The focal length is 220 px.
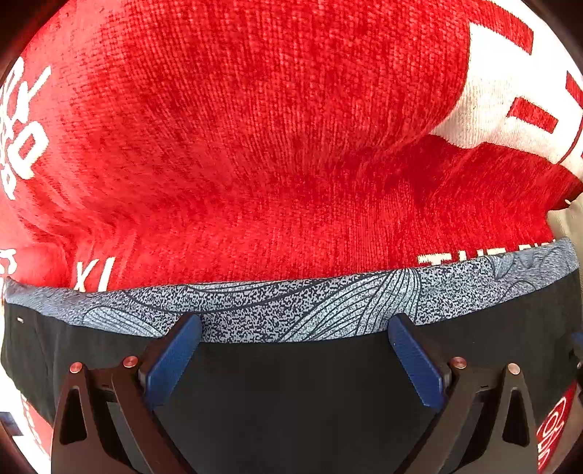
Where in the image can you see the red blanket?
(273, 146)

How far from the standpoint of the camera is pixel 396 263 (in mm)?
129

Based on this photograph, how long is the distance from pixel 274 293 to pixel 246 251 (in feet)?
0.107

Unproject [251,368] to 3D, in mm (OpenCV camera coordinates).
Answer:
(-22, 66, 110)

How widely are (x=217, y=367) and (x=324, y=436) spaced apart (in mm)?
72

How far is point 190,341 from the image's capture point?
0.099 metres

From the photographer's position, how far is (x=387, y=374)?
10.0 cm

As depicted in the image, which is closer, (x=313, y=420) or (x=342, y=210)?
(x=313, y=420)

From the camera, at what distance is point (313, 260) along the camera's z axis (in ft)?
0.440

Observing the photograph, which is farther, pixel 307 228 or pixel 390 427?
pixel 307 228

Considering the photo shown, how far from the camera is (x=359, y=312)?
0.388ft

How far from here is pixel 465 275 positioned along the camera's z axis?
0.120 meters

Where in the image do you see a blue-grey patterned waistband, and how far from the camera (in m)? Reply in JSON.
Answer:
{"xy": [292, 310], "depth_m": 0.123}

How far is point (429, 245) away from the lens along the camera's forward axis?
5.13 inches

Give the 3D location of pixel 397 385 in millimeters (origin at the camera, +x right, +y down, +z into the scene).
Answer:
(57, 74, 96)

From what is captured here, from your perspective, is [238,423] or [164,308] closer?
[238,423]

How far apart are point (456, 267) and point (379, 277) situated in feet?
0.200

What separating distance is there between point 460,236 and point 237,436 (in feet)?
0.637

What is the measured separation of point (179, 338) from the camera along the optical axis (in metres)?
0.088
